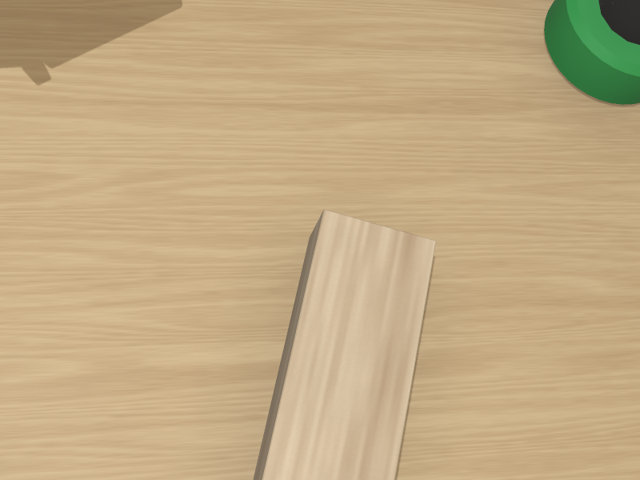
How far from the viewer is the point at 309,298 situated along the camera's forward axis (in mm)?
400

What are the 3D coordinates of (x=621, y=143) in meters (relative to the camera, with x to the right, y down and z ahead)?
(0.157, -0.050, 0.504)

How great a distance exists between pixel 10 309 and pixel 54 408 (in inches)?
1.84

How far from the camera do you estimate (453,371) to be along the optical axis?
17.22 inches

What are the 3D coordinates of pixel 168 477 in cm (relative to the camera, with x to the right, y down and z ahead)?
(-6.2, 9.7, 39.5)

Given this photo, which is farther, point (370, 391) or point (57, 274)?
point (57, 274)

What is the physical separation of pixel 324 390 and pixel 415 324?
49mm

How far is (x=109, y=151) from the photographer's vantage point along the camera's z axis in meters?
0.443

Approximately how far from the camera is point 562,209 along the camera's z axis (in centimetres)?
48.1

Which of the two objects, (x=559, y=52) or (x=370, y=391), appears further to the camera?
(x=559, y=52)

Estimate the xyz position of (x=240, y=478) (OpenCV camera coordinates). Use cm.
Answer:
(-3.3, 9.8, 40.1)

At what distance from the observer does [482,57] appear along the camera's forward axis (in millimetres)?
506

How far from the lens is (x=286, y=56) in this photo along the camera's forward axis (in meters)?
0.482

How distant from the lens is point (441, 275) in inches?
17.88

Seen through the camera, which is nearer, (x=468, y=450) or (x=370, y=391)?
(x=370, y=391)

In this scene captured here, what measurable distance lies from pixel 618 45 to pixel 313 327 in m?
0.219

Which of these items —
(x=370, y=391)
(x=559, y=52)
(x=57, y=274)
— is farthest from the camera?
(x=559, y=52)

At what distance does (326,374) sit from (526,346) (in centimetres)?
11.1

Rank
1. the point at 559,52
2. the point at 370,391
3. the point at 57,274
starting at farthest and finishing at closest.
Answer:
the point at 559,52 → the point at 57,274 → the point at 370,391

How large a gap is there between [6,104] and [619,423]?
316mm

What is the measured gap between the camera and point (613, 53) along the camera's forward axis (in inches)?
18.88

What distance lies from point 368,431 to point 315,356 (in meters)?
0.036

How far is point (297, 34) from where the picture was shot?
48.8 centimetres
